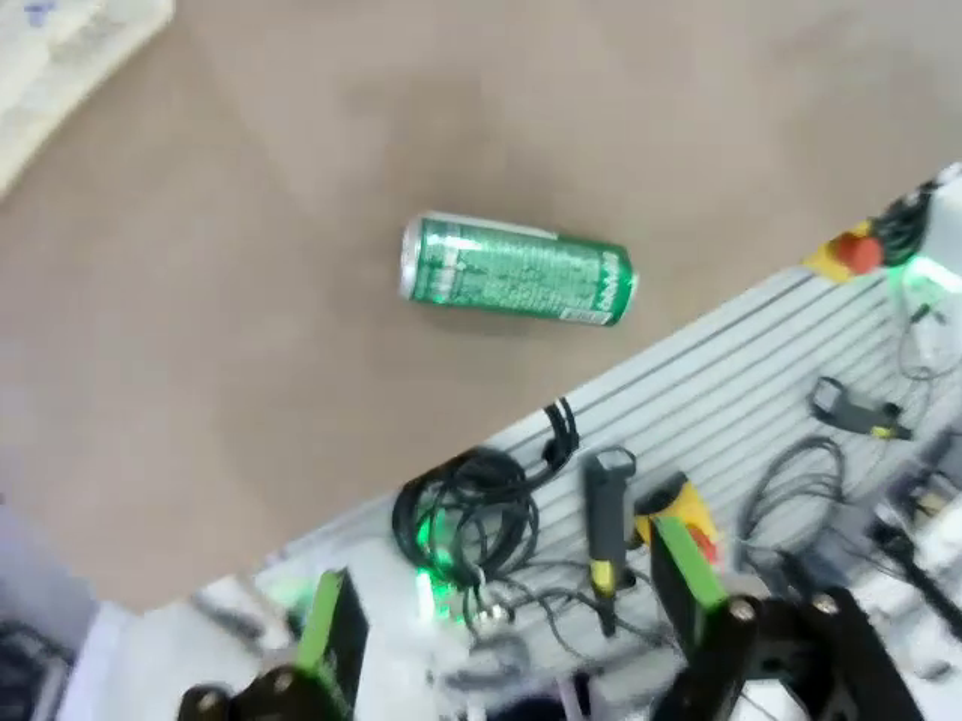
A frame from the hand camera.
Question: Width across the green can, please. Report lengths in meters. Tell me briefly.
Answer: The green can is approximately 0.047 metres in width.

Question: How far does the camera sit from the green can in meters? Tell me briefly.
Answer: Measured from the camera, the green can is 0.277 metres away.

Question: Give an estimate of the overall length of the green can. Report lengths in meters. Tell me briefly.
Answer: The maximum extent of the green can is roughly 0.133 metres.

